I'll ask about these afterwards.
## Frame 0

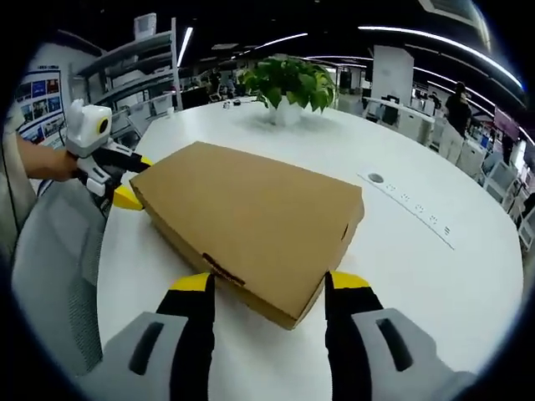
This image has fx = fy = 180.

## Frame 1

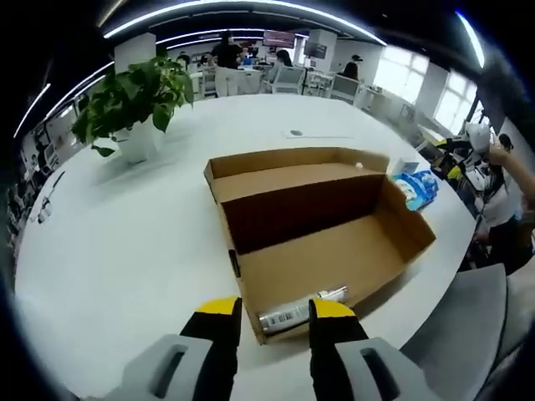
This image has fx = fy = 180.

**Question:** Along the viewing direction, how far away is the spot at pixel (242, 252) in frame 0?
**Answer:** Approx. 0.119 m

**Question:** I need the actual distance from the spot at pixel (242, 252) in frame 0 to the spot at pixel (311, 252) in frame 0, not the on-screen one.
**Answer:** Approx. 0.048 m

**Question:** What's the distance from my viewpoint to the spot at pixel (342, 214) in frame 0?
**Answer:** Approx. 0.142 m

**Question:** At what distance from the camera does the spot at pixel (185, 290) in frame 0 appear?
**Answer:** Approx. 0.080 m

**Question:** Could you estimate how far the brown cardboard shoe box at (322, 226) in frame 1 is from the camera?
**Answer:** Approx. 0.294 m

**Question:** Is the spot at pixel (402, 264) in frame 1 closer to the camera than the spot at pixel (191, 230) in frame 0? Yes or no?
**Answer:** No

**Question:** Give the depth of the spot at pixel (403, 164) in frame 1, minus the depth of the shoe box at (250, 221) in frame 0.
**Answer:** 0.257 m

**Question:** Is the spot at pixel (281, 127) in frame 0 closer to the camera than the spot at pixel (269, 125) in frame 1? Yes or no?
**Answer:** No

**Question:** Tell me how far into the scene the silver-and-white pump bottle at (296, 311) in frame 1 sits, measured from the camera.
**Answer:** Approx. 0.181 m

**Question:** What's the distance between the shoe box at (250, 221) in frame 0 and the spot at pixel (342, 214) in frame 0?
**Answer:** Approx. 0.078 m

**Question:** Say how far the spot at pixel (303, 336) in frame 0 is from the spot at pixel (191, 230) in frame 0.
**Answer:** Approx. 0.152 m

